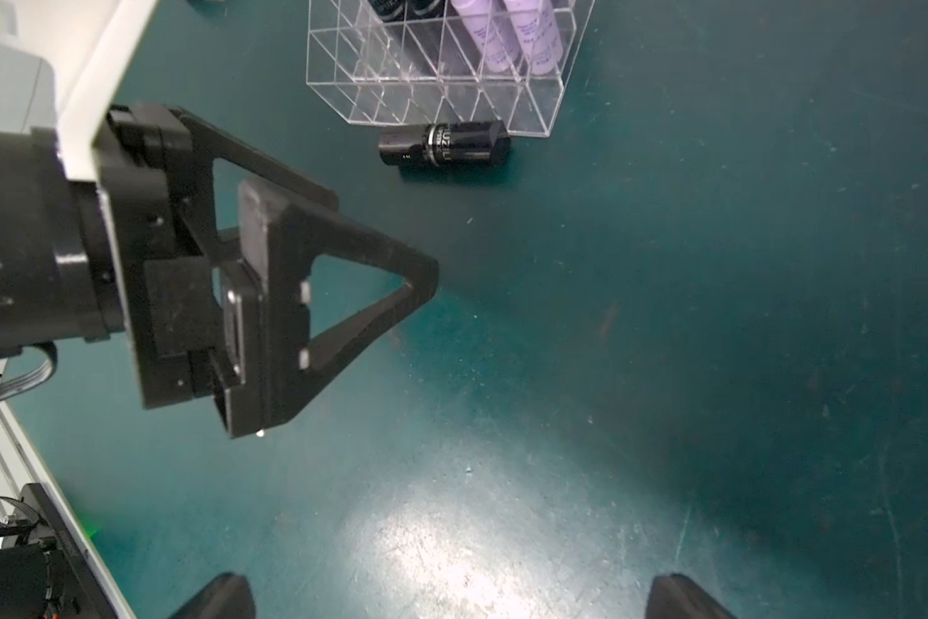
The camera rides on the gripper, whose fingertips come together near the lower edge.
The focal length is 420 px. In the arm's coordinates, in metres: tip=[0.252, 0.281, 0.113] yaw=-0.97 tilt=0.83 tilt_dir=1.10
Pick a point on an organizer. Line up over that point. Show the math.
Organizer: pixel (485, 63)
Going straight down, the gripper lands at: (553, 541)
Offset right in the picture ≈ -0.021 m
Offset up in the picture ≈ 0.233 m
Picture right, in the arm's axes = (cos(yaw), sin(yaw)) = (cos(-0.97), sin(-0.97)) = (0.565, -0.825)
Picture up, in the arm's axes = (-sin(yaw), cos(yaw)) = (0.825, 0.565)
Move = offset right × picture right + offset up × picture up = -0.021 × (0.565, -0.825) + 0.233 × (0.825, 0.565) = (0.180, 0.149) m
Target = tip + move = (0.252, 0.281) + (0.180, 0.149) = (0.432, 0.430) m
Length of the move = √(0.180² + 0.149²) = 0.234 m
Lined up already (within 0.02 m)? 0.234 ≥ 0.02, so no
